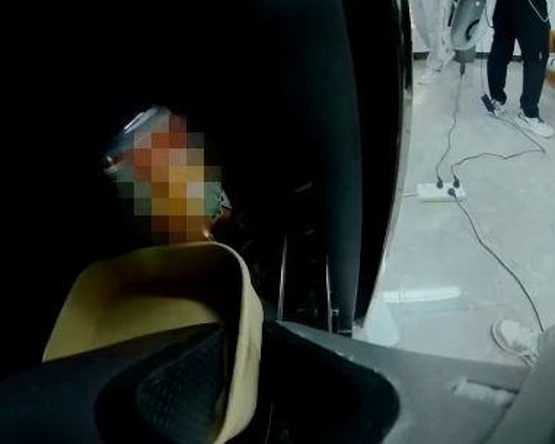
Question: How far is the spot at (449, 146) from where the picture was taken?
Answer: 103.6 cm.

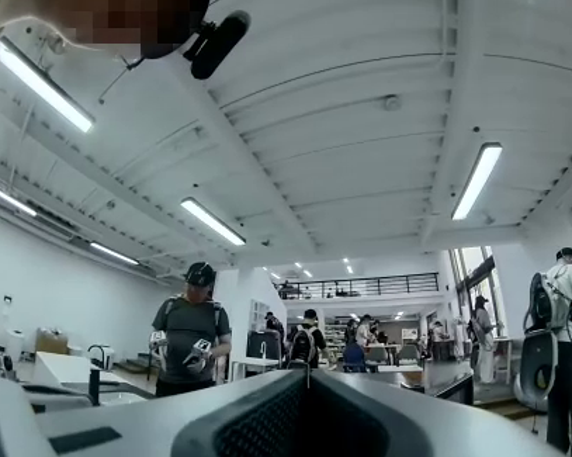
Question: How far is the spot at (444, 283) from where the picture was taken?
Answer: 409.8 cm.

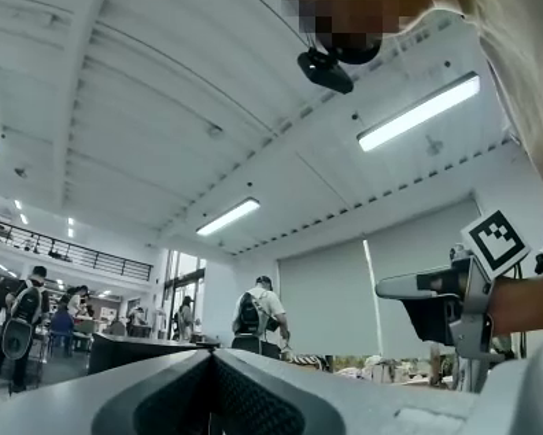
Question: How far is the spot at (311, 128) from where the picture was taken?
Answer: 192.9 cm.

